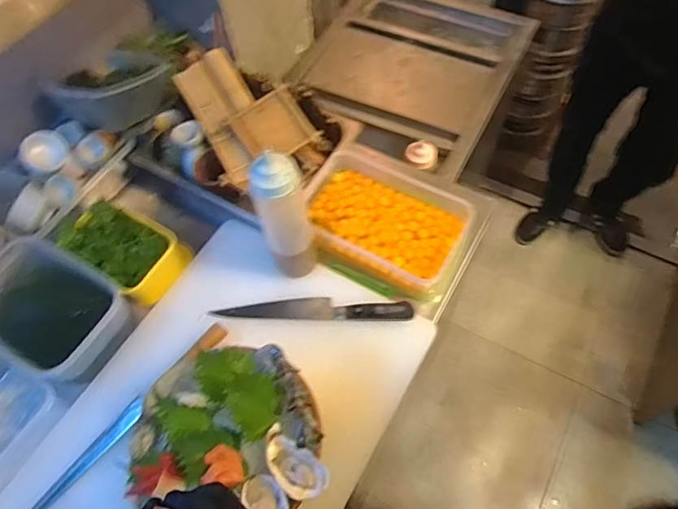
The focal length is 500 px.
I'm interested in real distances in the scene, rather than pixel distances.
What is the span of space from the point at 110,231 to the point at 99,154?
0.532 ft

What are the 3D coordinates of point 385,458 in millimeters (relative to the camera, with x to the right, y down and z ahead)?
(152, 663, 1623)

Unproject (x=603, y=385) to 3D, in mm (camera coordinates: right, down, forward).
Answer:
(865, 426, 1629)

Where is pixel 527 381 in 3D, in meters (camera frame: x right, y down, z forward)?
(0.637, 0.430, 1.686)

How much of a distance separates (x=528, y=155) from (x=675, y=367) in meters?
0.97

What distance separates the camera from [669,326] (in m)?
1.65

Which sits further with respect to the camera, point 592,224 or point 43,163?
point 592,224

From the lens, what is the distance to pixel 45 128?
89.1 centimetres

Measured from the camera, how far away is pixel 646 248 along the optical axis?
2.00m

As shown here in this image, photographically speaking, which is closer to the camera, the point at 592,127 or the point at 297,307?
the point at 297,307

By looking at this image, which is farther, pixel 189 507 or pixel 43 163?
pixel 43 163

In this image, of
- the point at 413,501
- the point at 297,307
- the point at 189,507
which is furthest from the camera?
the point at 413,501

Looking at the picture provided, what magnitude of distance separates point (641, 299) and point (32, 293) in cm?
190.3

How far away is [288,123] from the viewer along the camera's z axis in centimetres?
81.2

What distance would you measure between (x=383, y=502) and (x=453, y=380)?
47.7cm

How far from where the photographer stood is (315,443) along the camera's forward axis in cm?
59.9

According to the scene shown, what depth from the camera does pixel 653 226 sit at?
1966 millimetres

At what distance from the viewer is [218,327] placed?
0.76m

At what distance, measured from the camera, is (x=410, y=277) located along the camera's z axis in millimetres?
775

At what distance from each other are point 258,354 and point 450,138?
0.69 metres

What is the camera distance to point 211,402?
636 millimetres

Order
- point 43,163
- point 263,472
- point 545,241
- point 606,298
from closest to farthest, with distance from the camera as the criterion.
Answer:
point 263,472
point 43,163
point 606,298
point 545,241
